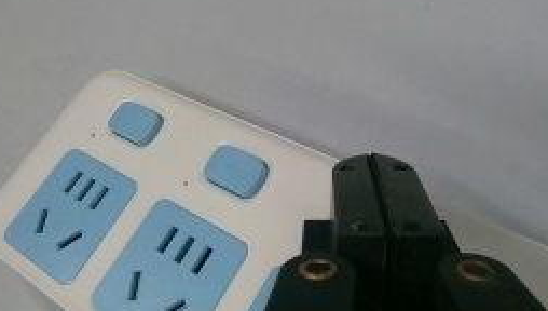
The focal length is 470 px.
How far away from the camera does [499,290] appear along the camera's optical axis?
6.2 cm

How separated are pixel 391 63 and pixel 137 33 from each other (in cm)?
11.9

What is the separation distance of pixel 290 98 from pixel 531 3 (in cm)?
9.3

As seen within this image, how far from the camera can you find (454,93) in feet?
0.505

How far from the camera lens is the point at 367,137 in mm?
158

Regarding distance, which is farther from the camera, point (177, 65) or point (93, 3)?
point (93, 3)

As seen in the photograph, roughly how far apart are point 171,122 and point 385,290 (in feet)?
0.317

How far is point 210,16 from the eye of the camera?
209mm

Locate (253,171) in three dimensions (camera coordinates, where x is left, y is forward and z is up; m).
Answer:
(0.005, 0.131, -0.004)

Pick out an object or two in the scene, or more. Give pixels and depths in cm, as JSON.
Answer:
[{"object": "blue buttons", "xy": [236, 169], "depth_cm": 13.3}]

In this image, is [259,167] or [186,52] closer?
[259,167]

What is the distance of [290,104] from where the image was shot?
6.88 inches

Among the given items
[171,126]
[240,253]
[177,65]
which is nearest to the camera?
[240,253]

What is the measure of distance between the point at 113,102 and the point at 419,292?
0.125m

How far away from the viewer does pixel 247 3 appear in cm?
20.5

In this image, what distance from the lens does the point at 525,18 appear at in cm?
15.7

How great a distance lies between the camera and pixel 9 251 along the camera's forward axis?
0.488 feet

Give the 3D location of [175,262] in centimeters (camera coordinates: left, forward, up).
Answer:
(2.6, 12.7, -2.8)
